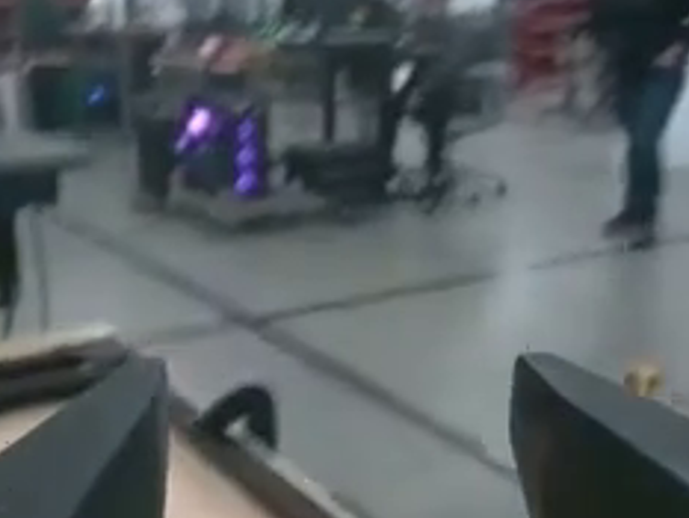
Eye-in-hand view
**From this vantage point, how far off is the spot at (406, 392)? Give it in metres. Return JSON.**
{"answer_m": 3.041}

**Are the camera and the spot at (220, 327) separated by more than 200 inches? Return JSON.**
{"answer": false}

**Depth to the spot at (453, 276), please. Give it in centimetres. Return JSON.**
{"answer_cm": 419.4}

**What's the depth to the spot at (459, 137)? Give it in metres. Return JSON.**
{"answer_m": 5.889}

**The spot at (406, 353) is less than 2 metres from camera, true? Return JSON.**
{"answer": false}

